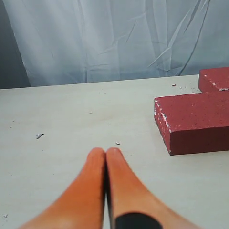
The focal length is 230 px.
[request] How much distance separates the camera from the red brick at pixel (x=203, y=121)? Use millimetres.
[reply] 396 mm
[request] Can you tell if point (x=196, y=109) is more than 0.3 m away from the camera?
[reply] Yes
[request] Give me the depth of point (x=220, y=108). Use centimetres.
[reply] 42.8 cm
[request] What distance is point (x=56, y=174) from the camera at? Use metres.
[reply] 0.391 m
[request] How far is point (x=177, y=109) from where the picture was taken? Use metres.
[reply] 0.438 m
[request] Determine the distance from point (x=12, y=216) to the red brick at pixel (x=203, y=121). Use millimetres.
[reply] 322 mm
